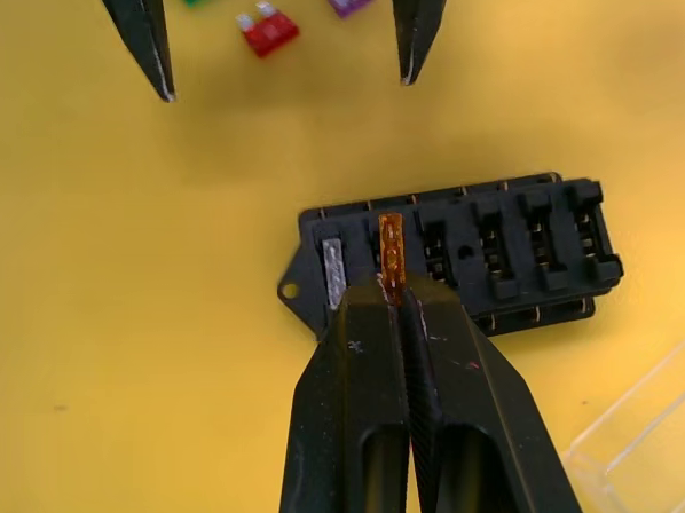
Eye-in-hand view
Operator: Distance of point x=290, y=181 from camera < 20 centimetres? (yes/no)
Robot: yes
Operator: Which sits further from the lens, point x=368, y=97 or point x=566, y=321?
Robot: point x=368, y=97
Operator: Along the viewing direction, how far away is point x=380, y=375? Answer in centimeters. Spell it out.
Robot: six centimetres
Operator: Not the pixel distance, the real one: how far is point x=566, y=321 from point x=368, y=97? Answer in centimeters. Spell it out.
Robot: ten centimetres
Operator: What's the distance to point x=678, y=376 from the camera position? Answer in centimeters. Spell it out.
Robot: fourteen centimetres
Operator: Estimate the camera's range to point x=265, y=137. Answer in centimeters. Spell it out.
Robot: fifteen centimetres
